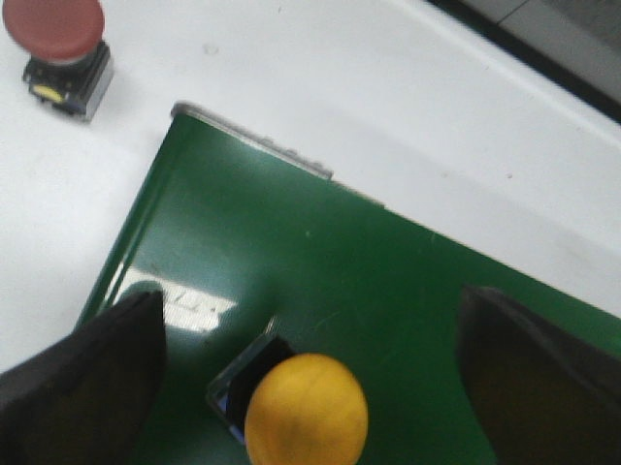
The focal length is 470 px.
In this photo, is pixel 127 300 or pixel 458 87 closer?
pixel 127 300

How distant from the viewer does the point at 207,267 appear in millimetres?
210

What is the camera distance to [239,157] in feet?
0.72

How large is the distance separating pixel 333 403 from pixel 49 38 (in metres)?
0.18

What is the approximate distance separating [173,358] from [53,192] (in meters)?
0.12

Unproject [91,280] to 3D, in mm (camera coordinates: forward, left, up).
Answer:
(255, 117, -37)

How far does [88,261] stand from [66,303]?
0.02 metres

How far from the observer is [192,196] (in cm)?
21.1

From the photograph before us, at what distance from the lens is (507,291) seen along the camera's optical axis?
0.26 m

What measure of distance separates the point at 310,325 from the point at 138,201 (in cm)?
9.6

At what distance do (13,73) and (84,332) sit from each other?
230mm

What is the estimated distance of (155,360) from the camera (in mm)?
107

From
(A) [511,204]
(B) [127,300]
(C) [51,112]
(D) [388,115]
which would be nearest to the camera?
(B) [127,300]

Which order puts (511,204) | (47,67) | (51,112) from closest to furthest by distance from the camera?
(47,67) → (51,112) → (511,204)

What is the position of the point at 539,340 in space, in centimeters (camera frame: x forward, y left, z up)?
(8.3, -4.0, -2.3)

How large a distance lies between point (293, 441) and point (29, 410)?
7.6cm

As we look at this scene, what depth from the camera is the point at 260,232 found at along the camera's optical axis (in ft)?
0.72

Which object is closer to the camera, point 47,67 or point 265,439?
point 265,439

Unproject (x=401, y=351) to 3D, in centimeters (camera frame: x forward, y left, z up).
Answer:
(23.4, -4.4, -6.9)

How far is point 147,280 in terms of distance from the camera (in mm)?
201

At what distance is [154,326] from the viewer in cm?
10.7

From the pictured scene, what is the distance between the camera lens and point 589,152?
390mm

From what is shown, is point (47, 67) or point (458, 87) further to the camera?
point (458, 87)
